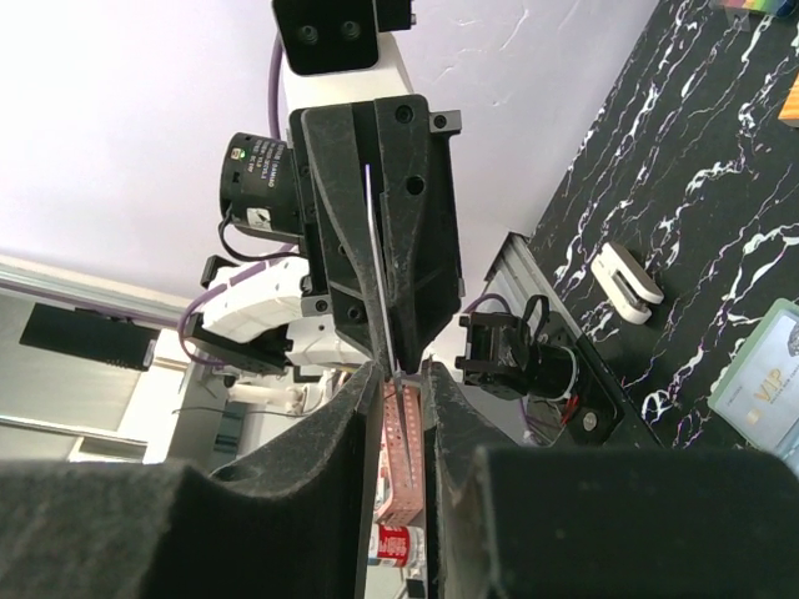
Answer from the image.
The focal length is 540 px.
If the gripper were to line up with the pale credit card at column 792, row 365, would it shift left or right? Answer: Right
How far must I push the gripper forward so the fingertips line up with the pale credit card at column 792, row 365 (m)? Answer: ~0.128 m
